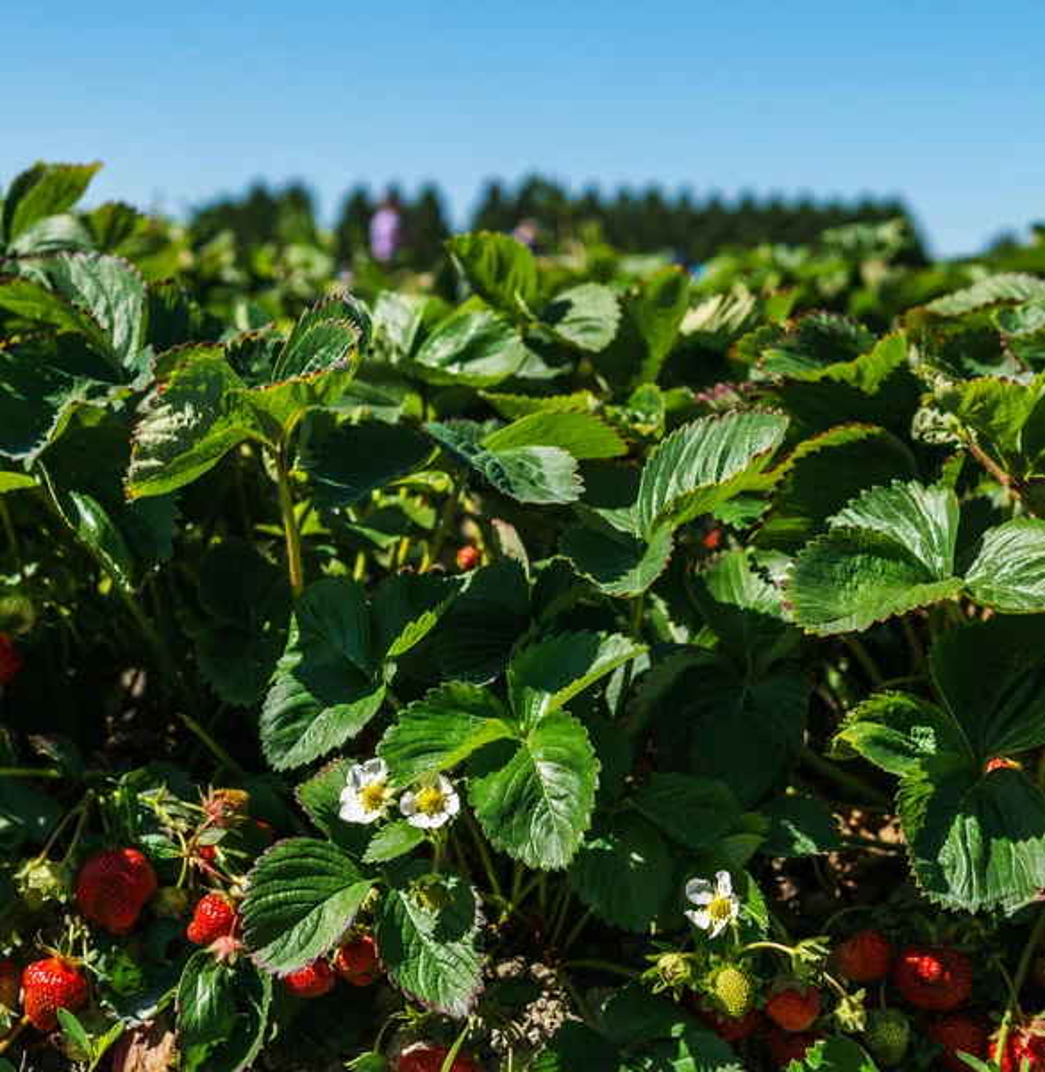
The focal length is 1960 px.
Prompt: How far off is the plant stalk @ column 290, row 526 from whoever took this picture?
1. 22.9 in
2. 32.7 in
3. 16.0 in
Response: 2

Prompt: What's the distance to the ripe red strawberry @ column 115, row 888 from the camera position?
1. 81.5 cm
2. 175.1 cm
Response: 1

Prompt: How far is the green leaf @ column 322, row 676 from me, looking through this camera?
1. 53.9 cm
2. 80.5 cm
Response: 2

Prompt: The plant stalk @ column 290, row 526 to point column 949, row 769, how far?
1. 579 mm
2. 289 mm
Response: 2

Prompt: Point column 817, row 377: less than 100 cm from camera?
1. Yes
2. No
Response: 1

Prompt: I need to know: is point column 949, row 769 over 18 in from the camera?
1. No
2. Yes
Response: 2

